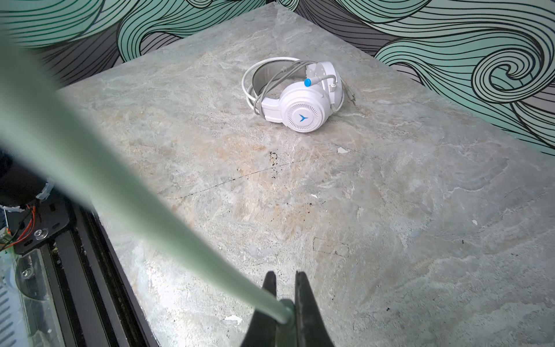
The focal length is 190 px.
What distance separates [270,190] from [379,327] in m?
0.239

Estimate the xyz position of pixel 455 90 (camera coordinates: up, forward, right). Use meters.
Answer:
(0.183, 0.476, 0.416)

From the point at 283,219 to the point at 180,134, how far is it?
0.274 metres

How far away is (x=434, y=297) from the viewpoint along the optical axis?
0.908 feet

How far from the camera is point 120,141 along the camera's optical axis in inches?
15.46

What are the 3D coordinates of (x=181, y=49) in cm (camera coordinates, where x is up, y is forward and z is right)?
(32.0, 55.0, -29.3)

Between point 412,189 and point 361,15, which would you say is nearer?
point 412,189

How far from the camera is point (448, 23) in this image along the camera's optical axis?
0.428 m

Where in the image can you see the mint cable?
[120,186]

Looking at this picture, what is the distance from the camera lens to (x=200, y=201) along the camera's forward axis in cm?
33.7

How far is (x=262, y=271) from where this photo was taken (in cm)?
28.7

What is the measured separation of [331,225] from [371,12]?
548 mm

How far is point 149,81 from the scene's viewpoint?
481mm

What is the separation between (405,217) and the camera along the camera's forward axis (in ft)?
1.092

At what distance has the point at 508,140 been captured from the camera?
0.422 m

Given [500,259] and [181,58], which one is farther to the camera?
[181,58]

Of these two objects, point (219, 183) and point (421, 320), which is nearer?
point (421, 320)

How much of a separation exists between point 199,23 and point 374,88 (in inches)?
22.86
